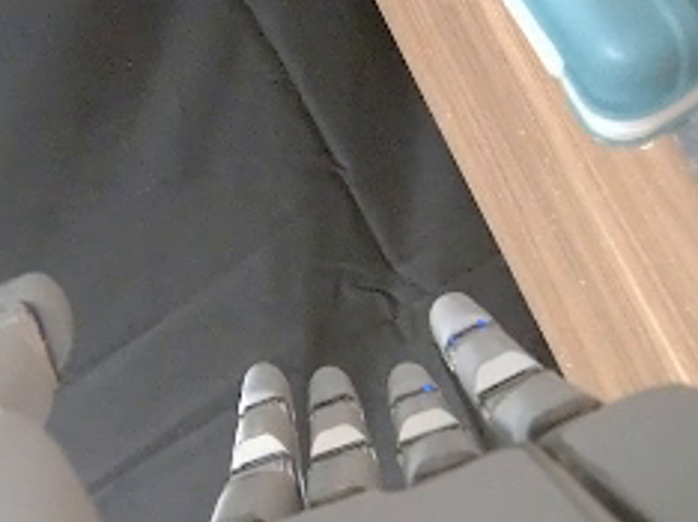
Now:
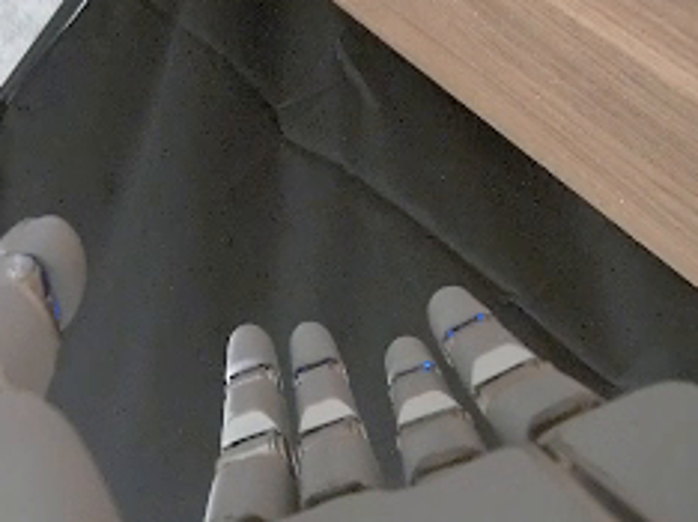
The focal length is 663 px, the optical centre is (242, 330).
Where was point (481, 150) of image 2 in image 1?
[363, 25]
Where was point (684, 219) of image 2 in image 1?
[481, 147]
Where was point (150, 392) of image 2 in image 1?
[3, 150]
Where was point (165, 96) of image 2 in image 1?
out of view
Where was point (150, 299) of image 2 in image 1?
[23, 58]
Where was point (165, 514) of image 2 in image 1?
out of view
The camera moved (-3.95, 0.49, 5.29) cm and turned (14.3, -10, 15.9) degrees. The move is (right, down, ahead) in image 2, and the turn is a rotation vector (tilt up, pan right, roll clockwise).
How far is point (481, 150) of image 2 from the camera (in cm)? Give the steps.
In image 1: (363, 25)
Lens distortion: small, but non-square pixels can throw off triangulation
Depth ≈ 53.4 cm
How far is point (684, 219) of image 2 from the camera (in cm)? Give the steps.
In image 1: (481, 147)
Lens distortion: small, but non-square pixels can throw off triangulation
Depth ≈ 38.8 cm
